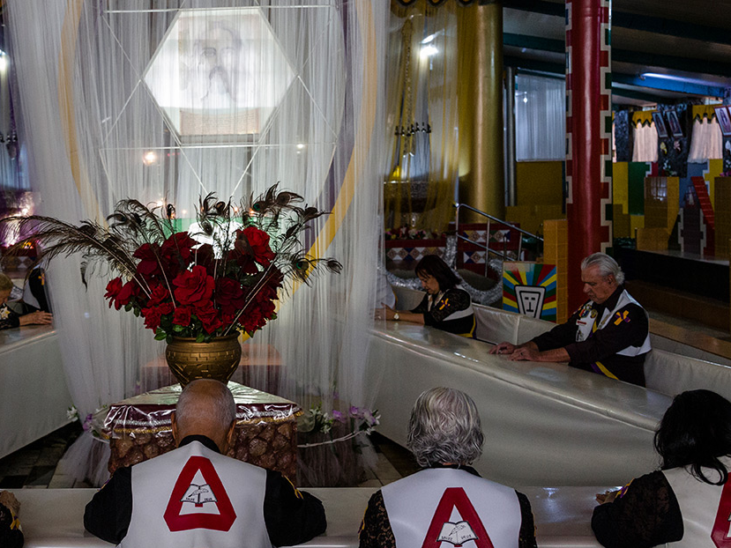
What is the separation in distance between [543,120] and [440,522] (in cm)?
2289

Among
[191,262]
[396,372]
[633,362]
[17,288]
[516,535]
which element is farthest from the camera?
[17,288]

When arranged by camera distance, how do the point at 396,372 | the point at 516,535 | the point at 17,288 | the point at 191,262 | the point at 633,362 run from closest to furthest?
the point at 516,535 → the point at 191,262 → the point at 633,362 → the point at 396,372 → the point at 17,288

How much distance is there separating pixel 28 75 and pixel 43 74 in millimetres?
73

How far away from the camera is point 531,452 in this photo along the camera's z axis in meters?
4.57

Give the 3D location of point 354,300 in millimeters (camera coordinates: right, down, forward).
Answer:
(-64, 122, 5123)

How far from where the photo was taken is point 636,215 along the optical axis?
14.5m

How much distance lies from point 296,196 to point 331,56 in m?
1.07

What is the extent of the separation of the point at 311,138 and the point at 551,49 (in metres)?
15.5

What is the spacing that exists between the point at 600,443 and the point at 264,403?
1249 millimetres

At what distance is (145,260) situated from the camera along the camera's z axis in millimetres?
3813

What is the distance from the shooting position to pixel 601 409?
4.01 metres

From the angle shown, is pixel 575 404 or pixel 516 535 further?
pixel 575 404

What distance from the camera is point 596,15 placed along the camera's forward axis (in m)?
9.63

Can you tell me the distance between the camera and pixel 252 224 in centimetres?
430

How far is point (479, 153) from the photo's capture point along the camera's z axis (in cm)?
1287

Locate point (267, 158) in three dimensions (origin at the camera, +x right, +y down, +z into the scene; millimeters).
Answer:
(-472, -559, 5073)

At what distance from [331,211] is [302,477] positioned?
1238 mm

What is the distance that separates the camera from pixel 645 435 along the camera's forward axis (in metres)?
3.82

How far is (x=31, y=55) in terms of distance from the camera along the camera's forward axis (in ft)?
15.7

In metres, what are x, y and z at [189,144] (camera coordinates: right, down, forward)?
(-0.86, -0.63, 5.08)

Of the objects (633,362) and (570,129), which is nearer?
(633,362)

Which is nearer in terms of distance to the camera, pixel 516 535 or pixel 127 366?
pixel 516 535
